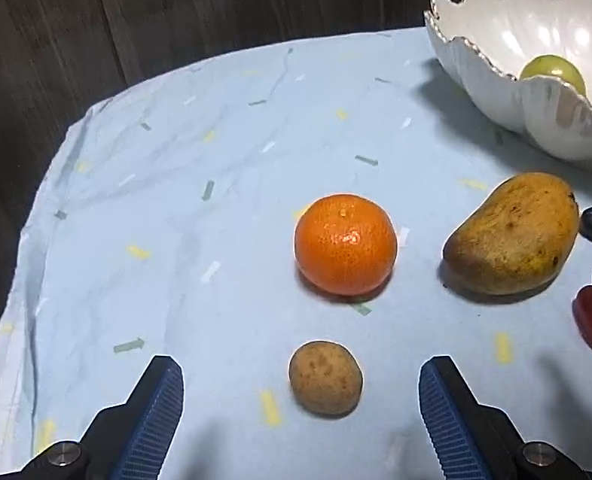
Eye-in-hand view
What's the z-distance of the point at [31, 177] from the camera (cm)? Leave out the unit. 43.5
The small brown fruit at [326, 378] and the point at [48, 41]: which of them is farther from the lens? point at [48, 41]
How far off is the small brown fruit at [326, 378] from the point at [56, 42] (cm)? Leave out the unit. 42.2
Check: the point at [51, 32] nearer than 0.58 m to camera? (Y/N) Y
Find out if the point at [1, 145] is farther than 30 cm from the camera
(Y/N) Y
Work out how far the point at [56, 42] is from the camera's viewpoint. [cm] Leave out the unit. 38.7
